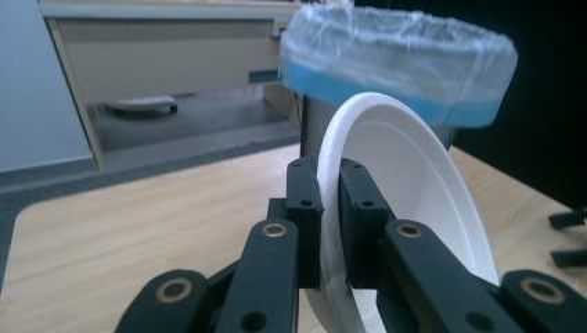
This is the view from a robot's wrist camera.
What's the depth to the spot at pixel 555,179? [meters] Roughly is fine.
around 1.06 meters
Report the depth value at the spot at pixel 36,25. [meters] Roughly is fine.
around 1.09 meters
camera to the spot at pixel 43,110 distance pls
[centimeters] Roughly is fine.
around 124 centimeters
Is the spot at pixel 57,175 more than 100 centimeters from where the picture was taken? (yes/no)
yes
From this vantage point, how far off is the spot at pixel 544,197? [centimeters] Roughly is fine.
around 56 centimeters
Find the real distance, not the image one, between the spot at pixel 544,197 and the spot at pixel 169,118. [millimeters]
around 1964 millimeters
